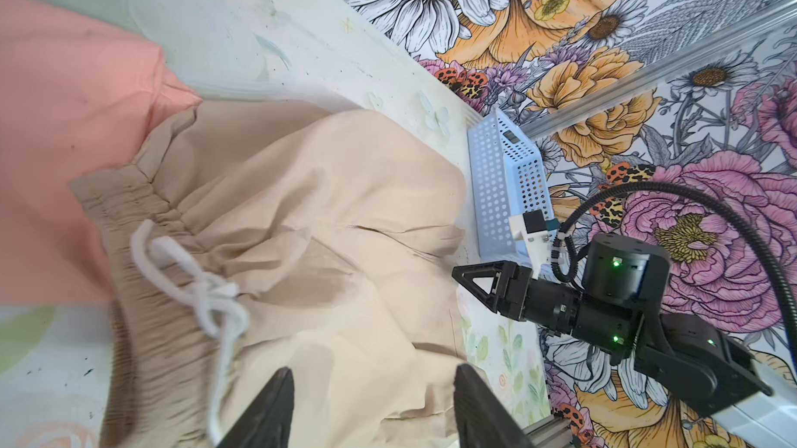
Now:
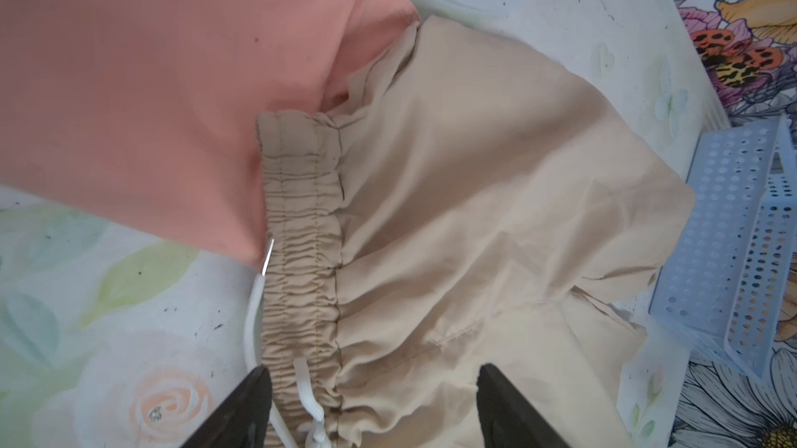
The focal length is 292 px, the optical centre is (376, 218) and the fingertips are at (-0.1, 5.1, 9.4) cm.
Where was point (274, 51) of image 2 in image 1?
[87, 148]
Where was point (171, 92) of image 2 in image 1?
out of view
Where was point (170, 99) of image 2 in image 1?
out of view
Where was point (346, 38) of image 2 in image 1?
[150, 126]
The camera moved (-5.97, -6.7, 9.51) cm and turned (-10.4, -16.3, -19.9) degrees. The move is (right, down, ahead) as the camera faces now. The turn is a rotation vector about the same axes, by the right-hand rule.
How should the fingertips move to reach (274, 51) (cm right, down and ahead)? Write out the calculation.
Same point in image 1: (87, 148)
Lens distortion: small
Corrected for the turn = (87, 148) rotated by (10.4, 16.3, 19.9) degrees = (243, 36)
Shift in x = 243 - 274 = -31 px
Pixels from centre = 243 - 376 = -133 px
Depth = (focal length * move right - pixels from centre * move ahead) / shift = (292 * (-5.97) - (-133) * 9.51) / (-31) = (-1743.24 - (-1264.83)) / (-31) = -478.41 / (-31) = 15.4 cm
Right of the camera: about -5.4 cm
Down from the camera: about -8.2 cm
From the fingertips = (right, down, depth) - fingertips = (-5.4, -8.2, 15.4) - (-0.1, 5.1, 9.4) = (-5.3, -13.3, 6.0) cm
Would closing now pinch that exact spot? no
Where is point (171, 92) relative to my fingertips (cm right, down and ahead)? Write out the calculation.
Same point in image 1: out of view, so can't triangulate
Depth: about 14.1 cm
Right of the camera: about -9.9 cm
Down from the camera: about -5.7 cm
From the fingertips = (right, down, depth) - fingertips = (-9.9, -5.7, 14.1) - (-0.1, 5.1, 9.4) = (-9.8, -10.8, 4.7) cm
Would closing now pinch that exact spot? no
